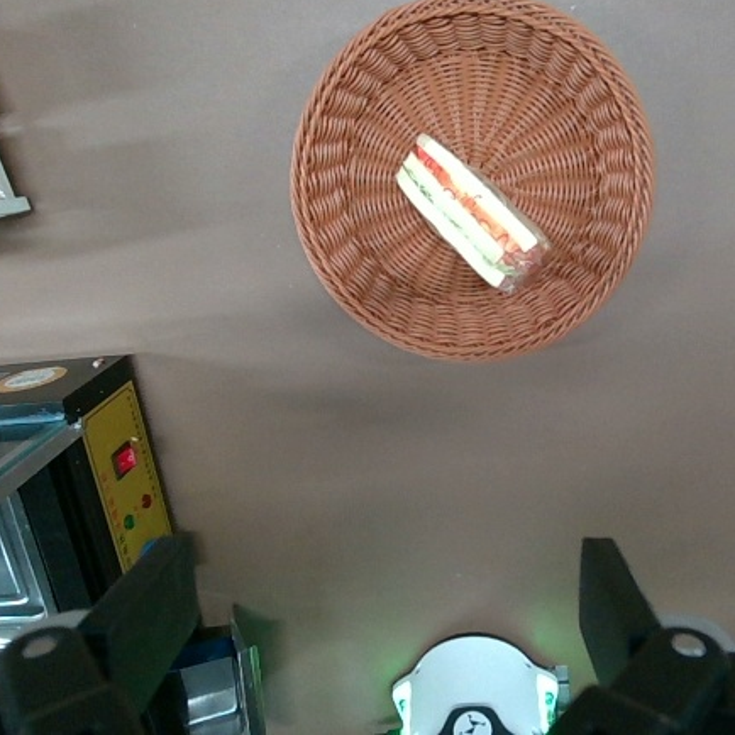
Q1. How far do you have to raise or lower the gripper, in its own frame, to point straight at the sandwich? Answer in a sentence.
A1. That's 8.9 cm up, gripper frame.

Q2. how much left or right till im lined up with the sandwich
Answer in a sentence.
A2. My estimate is 3.7 cm to the right.

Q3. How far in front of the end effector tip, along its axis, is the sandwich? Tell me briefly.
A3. Roughly 35.2 cm ahead of the tips.

